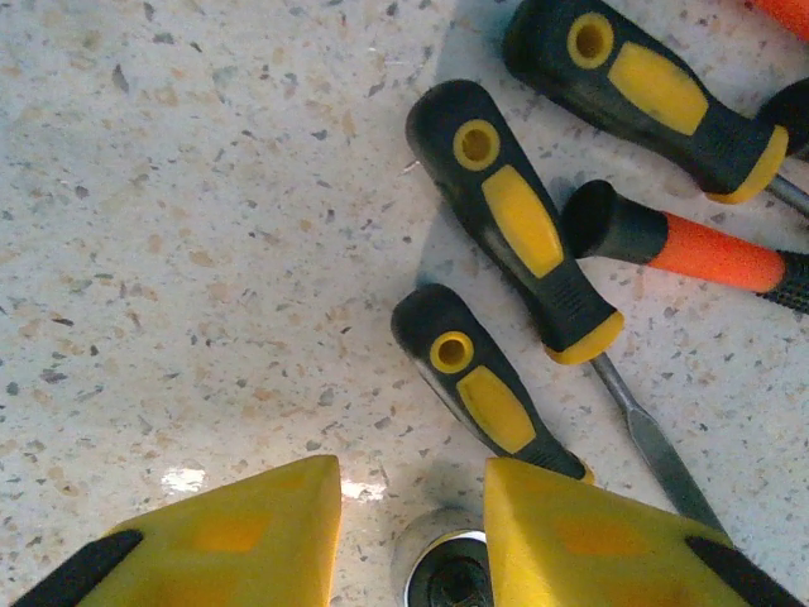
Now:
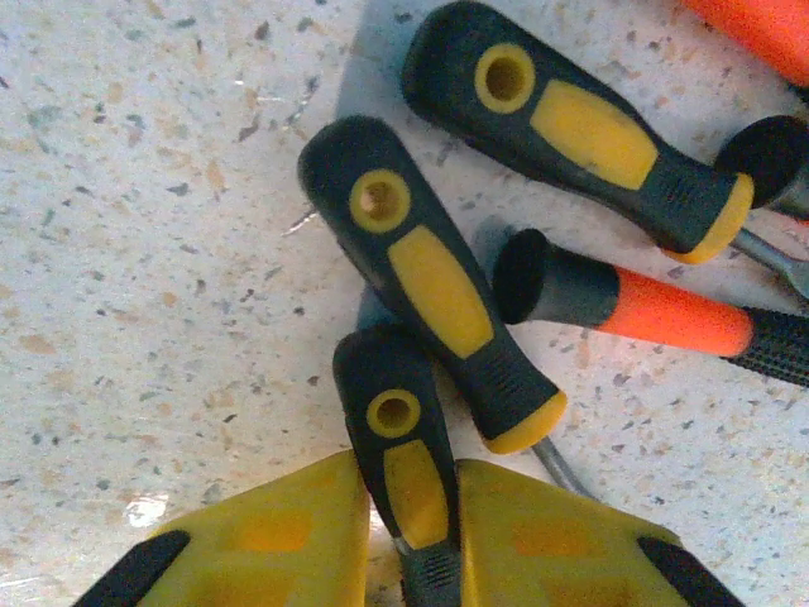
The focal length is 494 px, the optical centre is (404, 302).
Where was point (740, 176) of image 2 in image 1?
[776, 127]
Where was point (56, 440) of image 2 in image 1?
[208, 342]
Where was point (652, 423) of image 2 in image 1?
[698, 353]
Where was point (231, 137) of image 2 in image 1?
[363, 92]
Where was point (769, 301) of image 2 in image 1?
[800, 246]
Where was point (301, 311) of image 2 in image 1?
[408, 239]
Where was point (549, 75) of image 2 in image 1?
[624, 39]
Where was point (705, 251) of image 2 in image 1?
[746, 191]
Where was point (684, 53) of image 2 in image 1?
[727, 29]
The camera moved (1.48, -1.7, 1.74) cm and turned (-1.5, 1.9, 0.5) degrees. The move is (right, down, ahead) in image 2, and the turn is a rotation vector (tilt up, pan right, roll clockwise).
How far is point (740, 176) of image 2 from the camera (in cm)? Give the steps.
Match in image 1: (776, 127)
Lens distortion: small
Corrected for the turn = (776, 127) rotated by (1.5, -1.9, -0.5) degrees = (753, 114)
Disparity in y = 114 - 176 = -62 px
Pixels from centre = 114 - 302 = -188 px
Depth = (focal length × move down - pixels from centre × move ahead) / disparity = (494 × (-1.7) - (-188) × 1.74) / (-62) = (-839.8 - (-327.12)) / (-62) = -512.68 / (-62) = 8.3 cm
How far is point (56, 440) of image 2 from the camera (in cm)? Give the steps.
Match in image 1: (208, 342)
Lens distortion: small
Corrected for the turn = (208, 342) rotated by (1.5, -1.9, -0.5) degrees = (189, 331)
Disparity in x = 189 - 56 = 133 px
Pixels from centre = 189 - 404 = -215 px
Depth = (focal length × move right - pixels from centre × move ahead) / disparity = (494 × 1.48 - (-215) × 1.74) / 133 = (731.12 - (-374.1)) / 133 = 1105.22 / 133 = 8.3 cm
